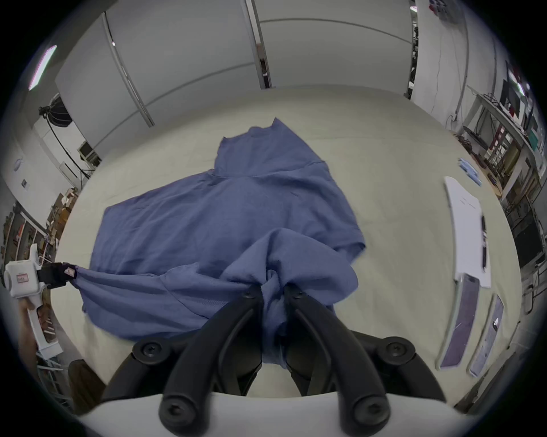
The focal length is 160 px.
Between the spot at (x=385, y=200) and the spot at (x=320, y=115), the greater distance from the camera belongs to the spot at (x=320, y=115).
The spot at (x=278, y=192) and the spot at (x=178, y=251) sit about 0.162 metres from each other.
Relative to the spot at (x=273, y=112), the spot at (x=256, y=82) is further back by 0.429 metres.
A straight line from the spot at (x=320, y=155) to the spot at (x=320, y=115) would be 0.197 metres long.
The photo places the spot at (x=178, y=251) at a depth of 0.195 metres.
